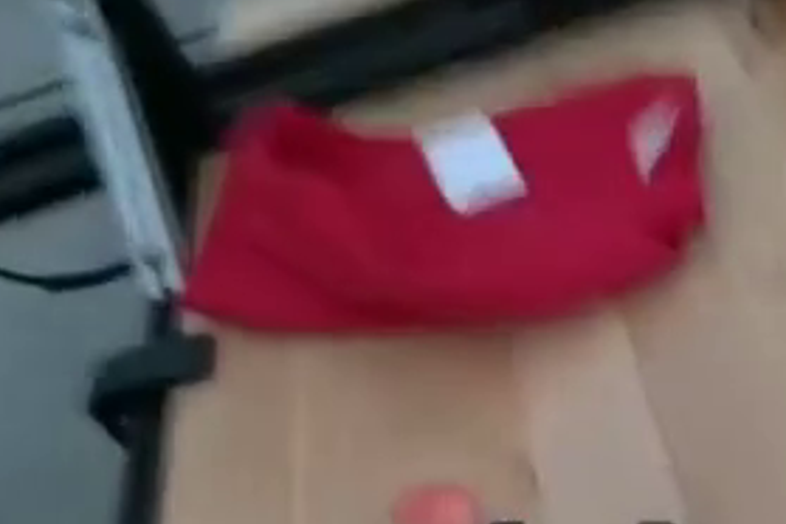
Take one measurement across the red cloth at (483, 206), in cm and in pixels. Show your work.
Real span ≈ 22.3 cm
Opposite edges: (206, 228), (703, 189)
Span in the image = √((703 - 206)² + (228 - 189)²) = 499 px
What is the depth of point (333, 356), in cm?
39.3
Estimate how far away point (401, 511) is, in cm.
31.0
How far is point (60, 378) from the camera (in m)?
1.71
